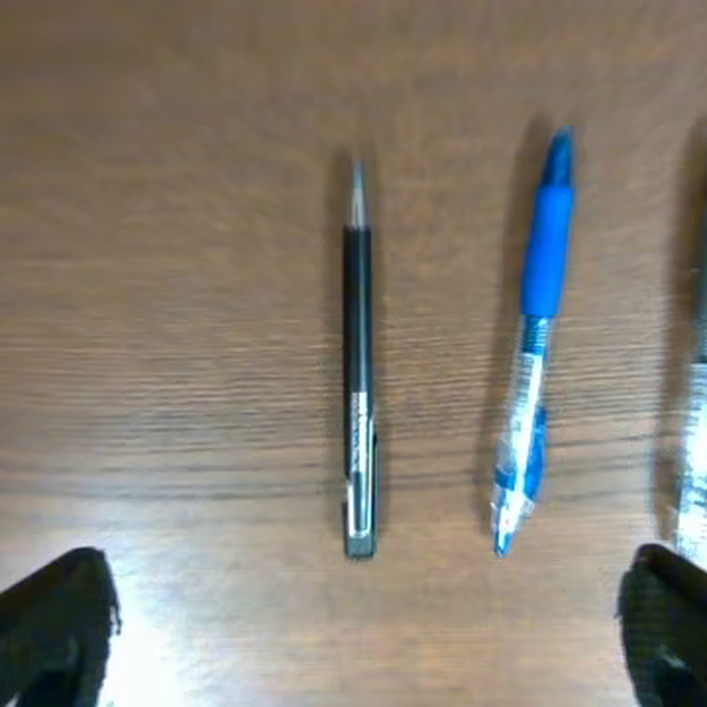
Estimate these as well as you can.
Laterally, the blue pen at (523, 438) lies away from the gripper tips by 50 millimeters right.
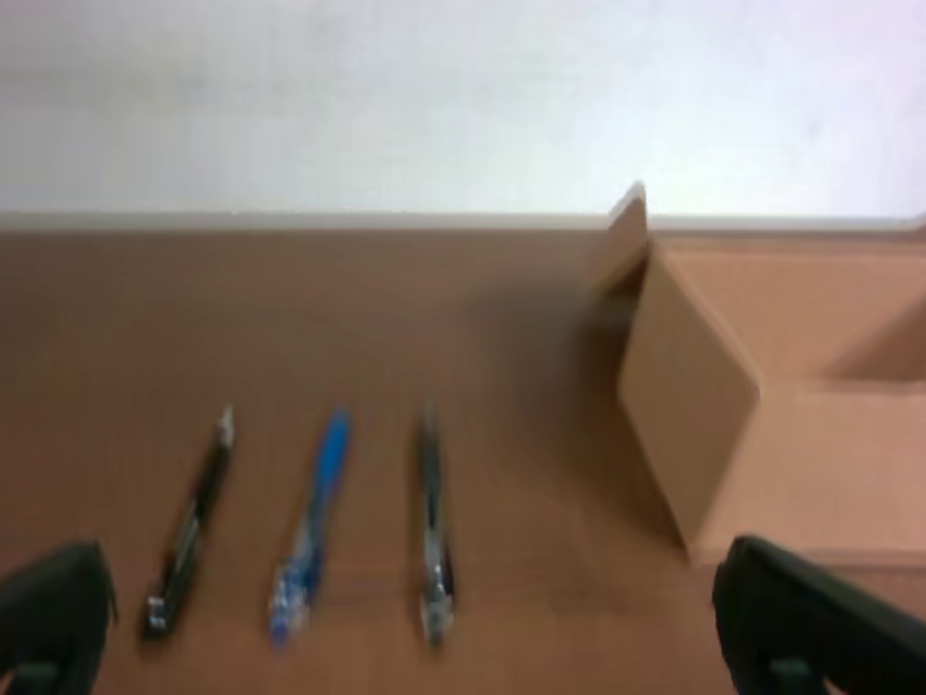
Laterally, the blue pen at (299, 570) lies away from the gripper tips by 54 millimeters left.
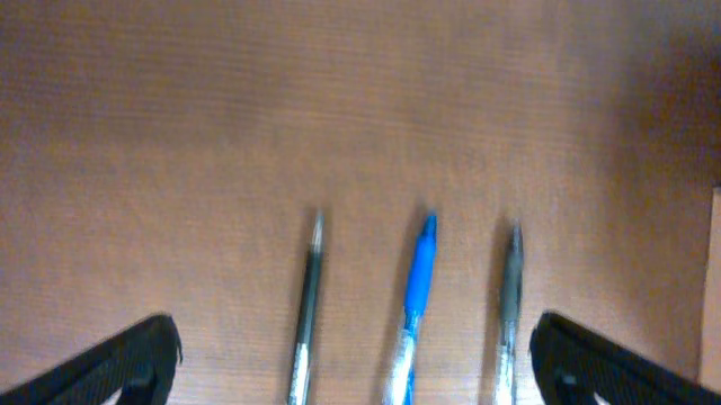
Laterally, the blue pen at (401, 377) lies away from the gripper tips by 24 millimeters right.
